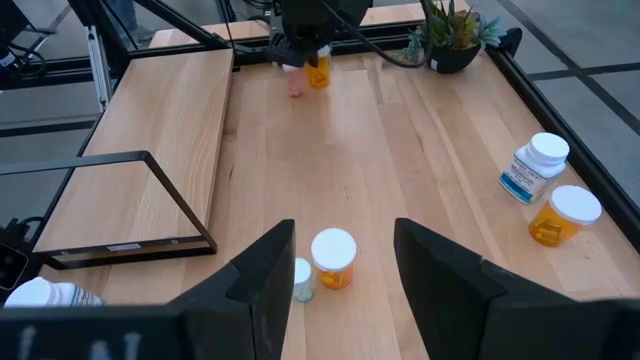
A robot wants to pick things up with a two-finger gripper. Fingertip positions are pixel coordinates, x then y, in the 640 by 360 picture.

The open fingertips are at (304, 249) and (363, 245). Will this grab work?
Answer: Yes

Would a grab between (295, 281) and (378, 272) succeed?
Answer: No

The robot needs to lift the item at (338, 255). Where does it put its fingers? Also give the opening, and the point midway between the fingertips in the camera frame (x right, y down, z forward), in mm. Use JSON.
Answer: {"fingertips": [[296, 250], [375, 272]], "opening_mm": 89, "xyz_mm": [17, 89, 347]}

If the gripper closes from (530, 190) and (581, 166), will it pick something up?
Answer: No

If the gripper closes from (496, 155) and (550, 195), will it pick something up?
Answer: No

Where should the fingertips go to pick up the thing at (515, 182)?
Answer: [[511, 150], [563, 180]]

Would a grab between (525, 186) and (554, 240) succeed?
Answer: No

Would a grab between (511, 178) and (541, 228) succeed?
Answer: No

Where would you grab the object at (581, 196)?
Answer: [[533, 198], [592, 238]]

